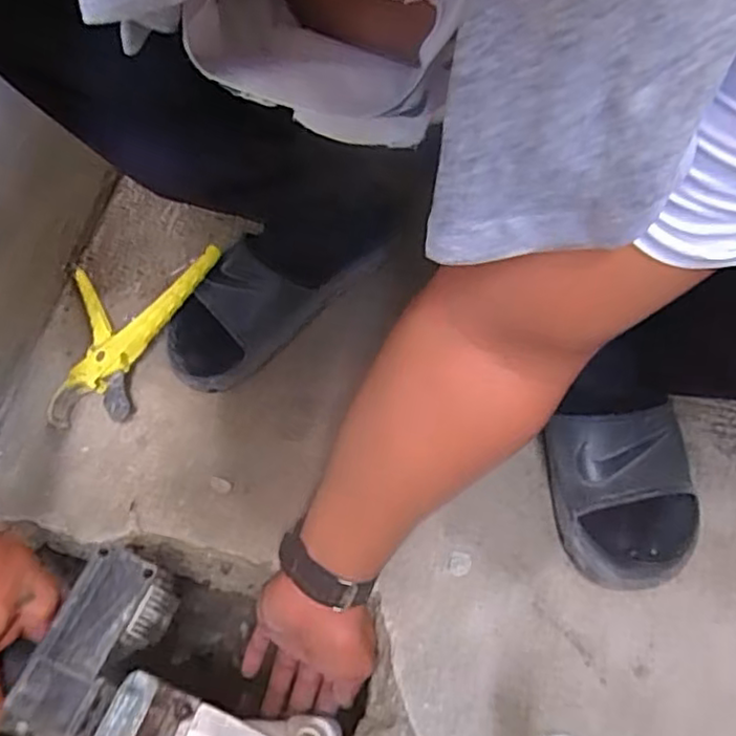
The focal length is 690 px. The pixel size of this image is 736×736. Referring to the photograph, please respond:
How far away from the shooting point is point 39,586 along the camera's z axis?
0.438 metres

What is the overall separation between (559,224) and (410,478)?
20.4 centimetres

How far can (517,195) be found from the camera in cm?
25.4

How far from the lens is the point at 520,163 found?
24.0 cm

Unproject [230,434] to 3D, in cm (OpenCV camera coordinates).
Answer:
(-12.0, 5.8, 60.1)

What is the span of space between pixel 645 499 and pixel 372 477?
0.230 meters

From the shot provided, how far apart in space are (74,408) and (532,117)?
0.516 meters

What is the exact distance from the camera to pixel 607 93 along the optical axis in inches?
7.83

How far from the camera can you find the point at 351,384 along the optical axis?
2.059 feet

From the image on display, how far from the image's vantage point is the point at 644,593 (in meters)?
0.532

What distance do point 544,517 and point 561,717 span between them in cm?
14.3

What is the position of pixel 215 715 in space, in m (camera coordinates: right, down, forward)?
(-0.093, 0.211, 0.424)

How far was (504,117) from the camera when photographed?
23.2cm

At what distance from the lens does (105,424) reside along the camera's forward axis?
0.608 m

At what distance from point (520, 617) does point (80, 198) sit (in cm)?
58.1

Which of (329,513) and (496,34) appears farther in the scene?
(329,513)

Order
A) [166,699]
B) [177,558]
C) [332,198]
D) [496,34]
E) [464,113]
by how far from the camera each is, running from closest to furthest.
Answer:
1. [496,34]
2. [464,113]
3. [166,699]
4. [177,558]
5. [332,198]

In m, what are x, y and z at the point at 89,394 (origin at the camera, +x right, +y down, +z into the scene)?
(-0.251, 0.024, 0.617)

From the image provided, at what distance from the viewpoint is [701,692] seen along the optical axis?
1.635 ft

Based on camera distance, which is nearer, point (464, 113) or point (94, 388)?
point (464, 113)

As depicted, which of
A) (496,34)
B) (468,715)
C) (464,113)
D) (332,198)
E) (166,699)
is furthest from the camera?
(332,198)

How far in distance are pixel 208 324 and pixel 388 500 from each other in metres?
0.277

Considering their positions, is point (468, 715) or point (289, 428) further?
point (289, 428)
